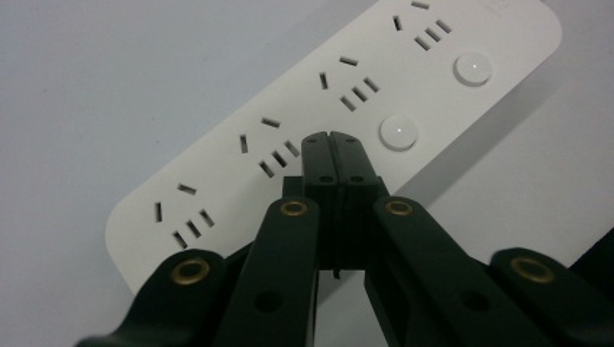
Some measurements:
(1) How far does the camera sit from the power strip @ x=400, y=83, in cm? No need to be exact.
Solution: about 13 centimetres
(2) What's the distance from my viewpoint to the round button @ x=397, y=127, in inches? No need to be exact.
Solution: about 5 inches
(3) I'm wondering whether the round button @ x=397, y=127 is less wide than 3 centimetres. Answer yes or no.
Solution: yes
